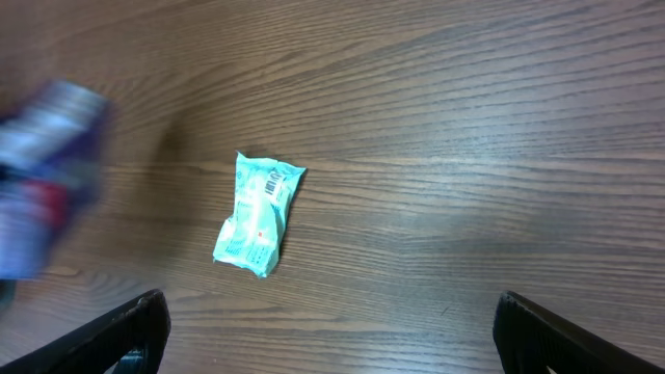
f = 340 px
Input: Is the barcode at (273, 178) less than 40 centimetres from where the fingers end?
Output: Yes
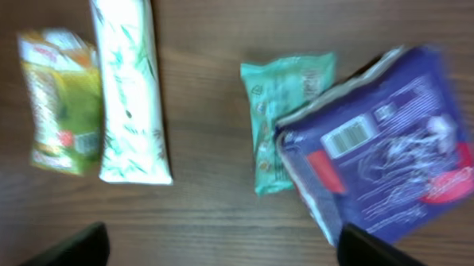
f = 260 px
Input: Is the barcode at (355, 132) less than 18 centimetres from where the fingers end?
Output: Yes
